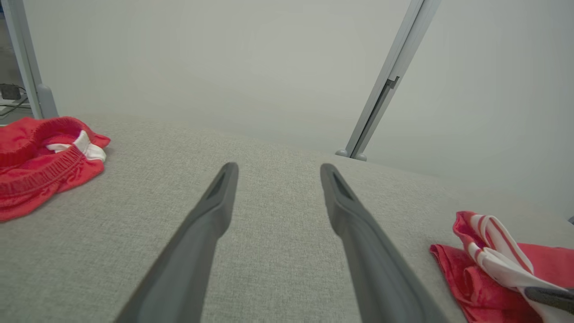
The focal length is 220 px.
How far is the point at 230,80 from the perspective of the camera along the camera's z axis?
0.62 m

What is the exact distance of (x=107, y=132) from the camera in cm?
32.5

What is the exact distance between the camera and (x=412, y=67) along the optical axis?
23.50 inches

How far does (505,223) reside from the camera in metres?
0.35

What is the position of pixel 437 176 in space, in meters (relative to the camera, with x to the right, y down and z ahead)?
(0.545, 0.079, 0.774)

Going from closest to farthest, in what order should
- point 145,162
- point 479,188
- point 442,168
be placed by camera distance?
point 145,162 < point 479,188 < point 442,168

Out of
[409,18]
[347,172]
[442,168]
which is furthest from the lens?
[442,168]

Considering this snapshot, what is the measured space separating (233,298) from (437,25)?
2.357 feet

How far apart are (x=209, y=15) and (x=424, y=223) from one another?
2.086ft

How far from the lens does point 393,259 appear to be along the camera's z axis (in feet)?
0.20

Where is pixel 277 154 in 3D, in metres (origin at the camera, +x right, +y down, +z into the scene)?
(-0.014, 0.001, 0.372)

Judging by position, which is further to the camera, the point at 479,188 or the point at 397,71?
the point at 397,71

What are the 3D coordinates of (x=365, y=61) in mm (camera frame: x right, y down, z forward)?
(217, -251, 590)

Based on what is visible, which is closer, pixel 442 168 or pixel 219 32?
pixel 219 32

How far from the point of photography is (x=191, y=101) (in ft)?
2.16

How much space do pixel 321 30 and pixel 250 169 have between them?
0.44 m

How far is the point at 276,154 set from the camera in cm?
37.1

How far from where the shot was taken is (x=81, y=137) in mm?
233

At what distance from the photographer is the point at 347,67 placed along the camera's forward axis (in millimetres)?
600

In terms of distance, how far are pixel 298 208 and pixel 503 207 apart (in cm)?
43.1

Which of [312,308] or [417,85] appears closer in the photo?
[312,308]

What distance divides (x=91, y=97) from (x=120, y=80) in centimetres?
12.9

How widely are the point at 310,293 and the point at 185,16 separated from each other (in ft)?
2.13
